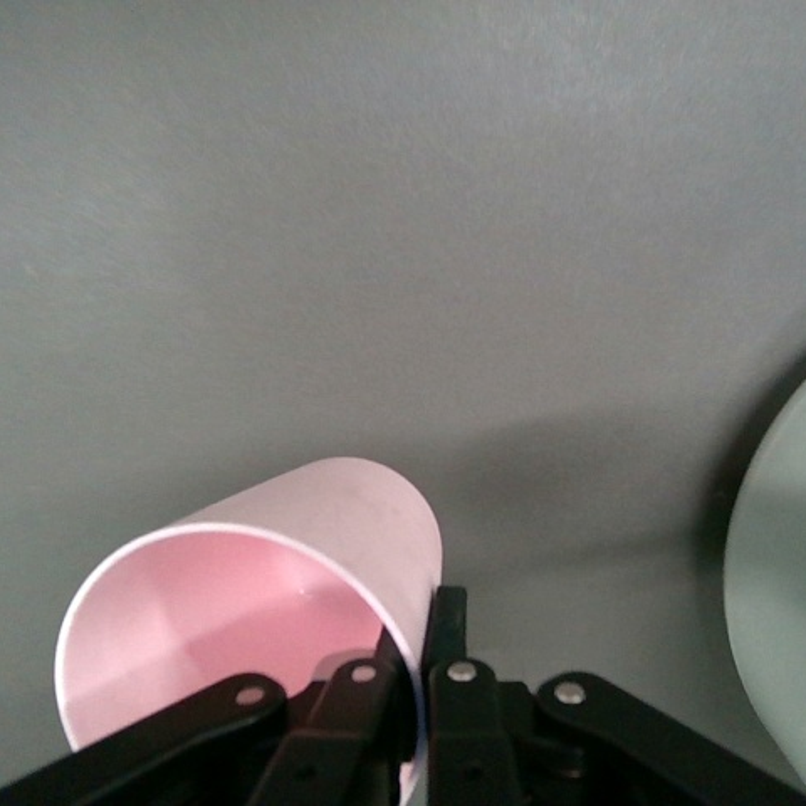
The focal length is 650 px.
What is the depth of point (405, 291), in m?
0.266
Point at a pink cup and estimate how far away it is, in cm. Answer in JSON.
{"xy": [279, 583], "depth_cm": 21.1}
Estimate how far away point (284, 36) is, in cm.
24.7
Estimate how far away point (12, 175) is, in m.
0.257
